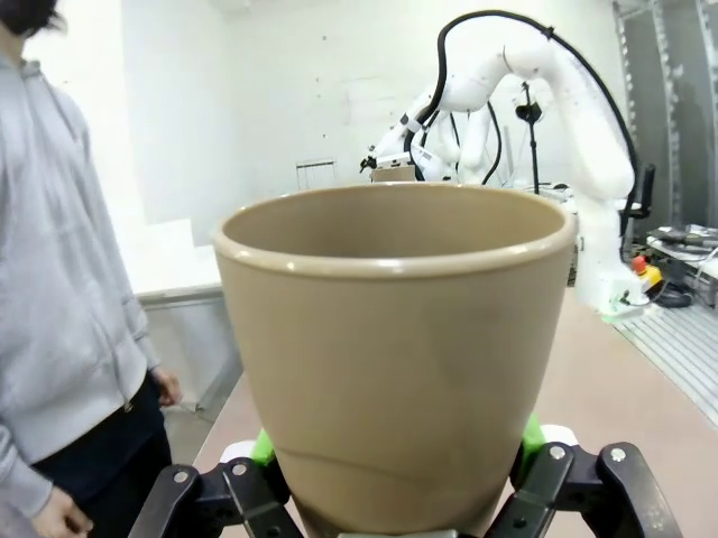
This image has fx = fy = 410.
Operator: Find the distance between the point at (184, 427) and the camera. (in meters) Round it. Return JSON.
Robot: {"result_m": 1.9}
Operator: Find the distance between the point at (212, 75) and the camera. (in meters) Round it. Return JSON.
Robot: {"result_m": 2.7}
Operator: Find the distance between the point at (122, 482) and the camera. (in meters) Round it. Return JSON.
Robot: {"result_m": 0.5}
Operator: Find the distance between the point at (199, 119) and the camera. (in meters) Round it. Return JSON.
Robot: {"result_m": 2.4}
